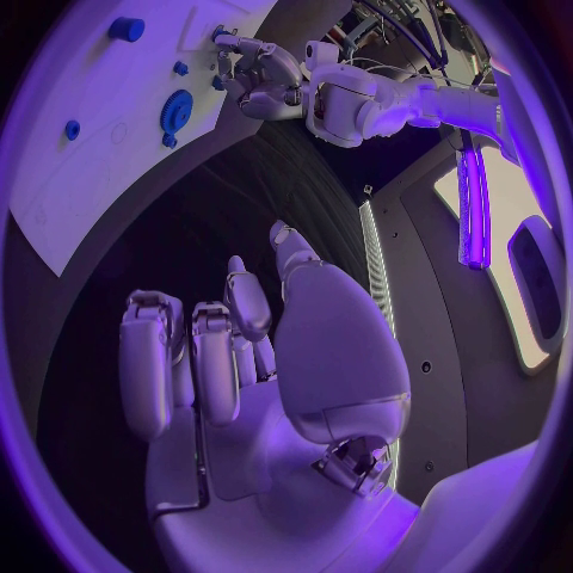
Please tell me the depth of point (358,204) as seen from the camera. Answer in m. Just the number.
3.04
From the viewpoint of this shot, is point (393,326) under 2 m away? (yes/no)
yes
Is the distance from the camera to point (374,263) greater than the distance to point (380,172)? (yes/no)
no
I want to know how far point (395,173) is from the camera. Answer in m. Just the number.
2.28
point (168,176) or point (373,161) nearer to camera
point (168,176)
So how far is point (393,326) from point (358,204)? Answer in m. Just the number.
2.48
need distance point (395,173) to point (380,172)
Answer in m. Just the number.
0.30
